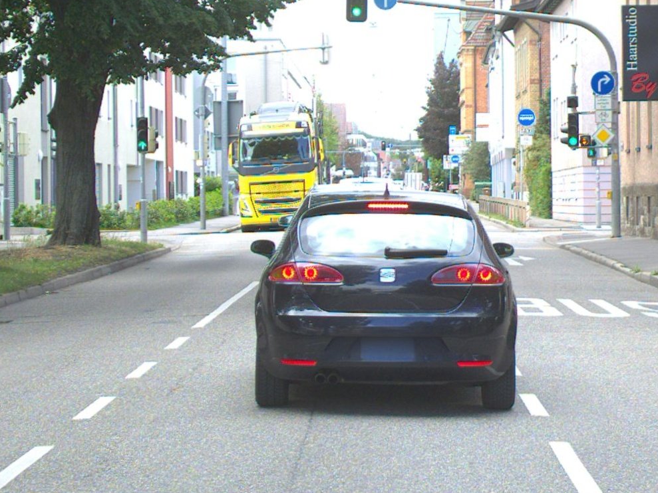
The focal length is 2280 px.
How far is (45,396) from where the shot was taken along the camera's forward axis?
654 inches

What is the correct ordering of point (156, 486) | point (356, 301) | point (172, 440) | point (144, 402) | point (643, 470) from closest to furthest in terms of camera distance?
point (156, 486) < point (643, 470) < point (172, 440) < point (356, 301) < point (144, 402)

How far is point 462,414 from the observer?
15.0 metres

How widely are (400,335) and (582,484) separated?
287 centimetres

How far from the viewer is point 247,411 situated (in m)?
14.9

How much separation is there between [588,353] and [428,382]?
6.37 meters

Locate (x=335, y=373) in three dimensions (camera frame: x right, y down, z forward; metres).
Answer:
(0.04, 0.79, 14.26)

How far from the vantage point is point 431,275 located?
560 inches

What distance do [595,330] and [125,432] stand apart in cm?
1072

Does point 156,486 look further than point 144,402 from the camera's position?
No

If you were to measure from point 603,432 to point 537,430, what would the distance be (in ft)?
1.34

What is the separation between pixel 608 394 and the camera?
16442mm

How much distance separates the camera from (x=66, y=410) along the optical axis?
15.5 meters

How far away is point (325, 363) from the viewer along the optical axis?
47.0ft

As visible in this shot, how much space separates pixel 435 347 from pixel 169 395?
279cm

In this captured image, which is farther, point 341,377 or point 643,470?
point 341,377

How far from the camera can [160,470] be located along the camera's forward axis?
1194 centimetres

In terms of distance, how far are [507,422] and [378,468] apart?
8.80 feet

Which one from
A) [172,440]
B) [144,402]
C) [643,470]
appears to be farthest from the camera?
[144,402]

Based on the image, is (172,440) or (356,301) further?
(356,301)

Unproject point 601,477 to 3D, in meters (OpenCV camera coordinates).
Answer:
(1.42, 1.20, 11.93)

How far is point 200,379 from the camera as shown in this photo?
1741cm

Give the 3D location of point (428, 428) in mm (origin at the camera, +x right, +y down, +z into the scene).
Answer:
(612, 1109, 13985)
